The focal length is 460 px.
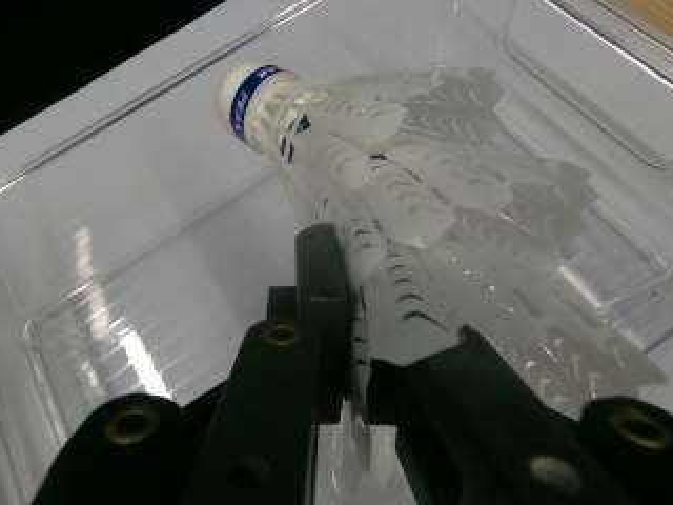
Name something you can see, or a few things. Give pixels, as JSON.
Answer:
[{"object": "white feathered shuttlecock", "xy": [383, 179]}]

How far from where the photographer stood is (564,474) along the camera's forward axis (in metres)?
0.049

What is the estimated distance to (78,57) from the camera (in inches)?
11.21

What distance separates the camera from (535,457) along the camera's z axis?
0.168ft

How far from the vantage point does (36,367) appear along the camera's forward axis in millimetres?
205

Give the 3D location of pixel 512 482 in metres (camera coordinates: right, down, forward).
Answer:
(0.018, 0.024, 0.048)

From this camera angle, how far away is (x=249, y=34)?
27.6 cm

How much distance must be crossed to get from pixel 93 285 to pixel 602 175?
9.73 inches

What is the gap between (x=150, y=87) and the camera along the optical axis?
267 mm

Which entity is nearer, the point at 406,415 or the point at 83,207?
the point at 406,415

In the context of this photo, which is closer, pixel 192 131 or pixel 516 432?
pixel 516 432

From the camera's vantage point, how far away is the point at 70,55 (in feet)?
0.935

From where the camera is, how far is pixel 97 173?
0.246 metres

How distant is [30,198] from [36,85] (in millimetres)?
90

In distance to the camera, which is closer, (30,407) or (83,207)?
(30,407)

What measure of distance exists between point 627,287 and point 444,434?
0.571 ft

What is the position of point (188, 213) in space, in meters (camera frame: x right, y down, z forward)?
(-0.076, -0.020, 0.230)

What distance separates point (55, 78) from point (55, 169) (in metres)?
0.075
